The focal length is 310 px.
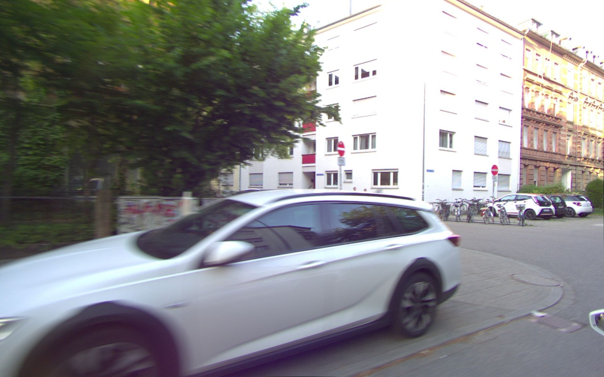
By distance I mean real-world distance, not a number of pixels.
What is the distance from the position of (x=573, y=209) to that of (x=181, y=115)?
78.5 ft

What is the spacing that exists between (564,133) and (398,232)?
136ft

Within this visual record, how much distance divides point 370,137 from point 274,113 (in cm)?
1862

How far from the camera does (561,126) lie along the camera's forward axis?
108 ft

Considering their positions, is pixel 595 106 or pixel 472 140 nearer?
pixel 472 140

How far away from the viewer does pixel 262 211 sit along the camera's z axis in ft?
8.36

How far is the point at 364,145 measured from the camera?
94.7 ft

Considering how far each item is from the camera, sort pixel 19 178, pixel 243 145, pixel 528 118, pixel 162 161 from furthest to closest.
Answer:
pixel 528 118
pixel 19 178
pixel 243 145
pixel 162 161

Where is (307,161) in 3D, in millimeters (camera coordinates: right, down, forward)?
(299, -2563, 28048)

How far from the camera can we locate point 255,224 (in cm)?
260

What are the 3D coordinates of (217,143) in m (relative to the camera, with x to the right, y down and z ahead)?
(-2.06, -1.09, 7.33)

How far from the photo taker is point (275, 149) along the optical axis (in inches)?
476

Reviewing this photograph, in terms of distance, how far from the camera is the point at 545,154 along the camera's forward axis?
31048 mm

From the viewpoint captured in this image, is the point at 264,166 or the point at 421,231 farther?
the point at 264,166

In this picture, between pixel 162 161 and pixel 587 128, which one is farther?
pixel 587 128

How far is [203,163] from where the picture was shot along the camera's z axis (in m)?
6.69

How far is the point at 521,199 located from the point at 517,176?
41.7ft

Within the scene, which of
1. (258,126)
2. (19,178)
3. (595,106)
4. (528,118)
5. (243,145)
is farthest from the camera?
(595,106)

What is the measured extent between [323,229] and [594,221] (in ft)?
62.5

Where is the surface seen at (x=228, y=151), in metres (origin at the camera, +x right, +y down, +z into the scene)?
(-1.94, -0.96, 7.97)

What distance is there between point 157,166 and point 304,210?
4925mm

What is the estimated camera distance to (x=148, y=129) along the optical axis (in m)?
6.47

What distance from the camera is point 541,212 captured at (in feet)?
59.4
